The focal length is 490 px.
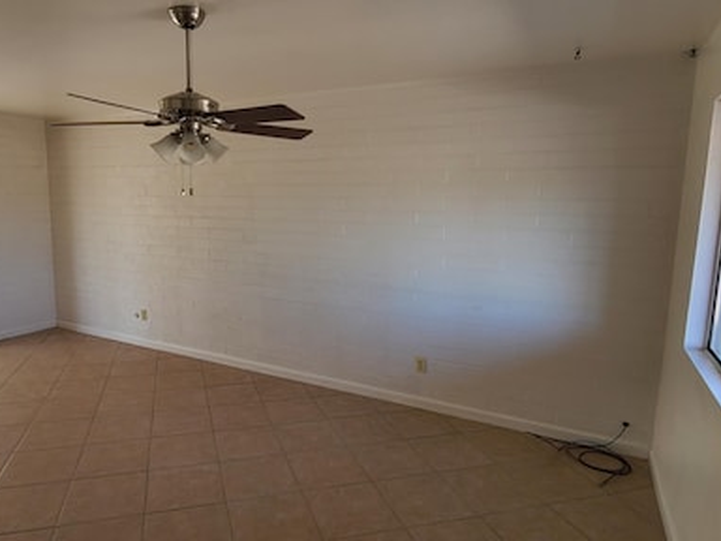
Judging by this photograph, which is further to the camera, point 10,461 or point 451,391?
point 451,391

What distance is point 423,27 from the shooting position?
97.3 inches

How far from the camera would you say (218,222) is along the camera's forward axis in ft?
14.2

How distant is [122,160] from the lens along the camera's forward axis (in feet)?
15.3

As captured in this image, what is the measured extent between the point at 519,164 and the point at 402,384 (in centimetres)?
178

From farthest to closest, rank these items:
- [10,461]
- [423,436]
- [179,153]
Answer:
[423,436] > [10,461] > [179,153]

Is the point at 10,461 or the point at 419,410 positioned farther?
the point at 419,410

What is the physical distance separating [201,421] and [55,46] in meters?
2.53

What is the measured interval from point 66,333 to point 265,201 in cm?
305

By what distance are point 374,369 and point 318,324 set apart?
584mm

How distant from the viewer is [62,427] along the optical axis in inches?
122

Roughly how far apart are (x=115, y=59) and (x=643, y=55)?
298cm

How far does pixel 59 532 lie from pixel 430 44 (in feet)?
10.2

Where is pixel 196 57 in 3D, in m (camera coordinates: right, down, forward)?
(-0.97, -1.25, 2.77)

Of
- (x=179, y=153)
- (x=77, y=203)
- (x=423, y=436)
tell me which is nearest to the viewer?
(x=179, y=153)

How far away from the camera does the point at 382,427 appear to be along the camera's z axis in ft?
11.4

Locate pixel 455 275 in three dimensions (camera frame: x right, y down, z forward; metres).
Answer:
(0.63, 0.03, 3.58)

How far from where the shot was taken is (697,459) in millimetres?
2239

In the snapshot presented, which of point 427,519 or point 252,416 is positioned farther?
point 252,416

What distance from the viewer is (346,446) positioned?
3.19 m

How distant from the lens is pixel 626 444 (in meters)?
3.32

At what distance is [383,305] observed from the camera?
3.82 metres

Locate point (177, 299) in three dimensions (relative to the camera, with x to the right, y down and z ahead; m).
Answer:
(-1.83, 0.29, 4.66)
